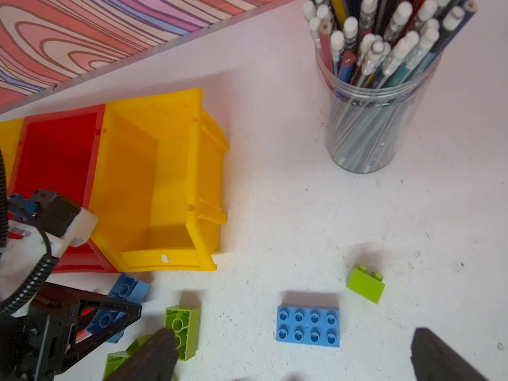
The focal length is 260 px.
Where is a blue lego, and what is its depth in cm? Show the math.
Location: (308, 326)
Opposite edges: (276, 322), (339, 328)
Span in the image = √((339 − 276)² + (328 − 322)²) = 63 px
Actual span ≈ 6.3 cm
Depth = focal length × actual span ÷ span in the image = 260 × 6.3 ÷ 63 = 26.0 cm
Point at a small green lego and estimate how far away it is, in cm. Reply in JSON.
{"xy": [364, 284], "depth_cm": 24.3}
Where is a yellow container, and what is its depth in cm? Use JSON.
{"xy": [157, 183], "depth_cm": 34.9}
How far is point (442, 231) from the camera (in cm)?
26.7
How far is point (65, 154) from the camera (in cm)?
33.8
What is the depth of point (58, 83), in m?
0.465
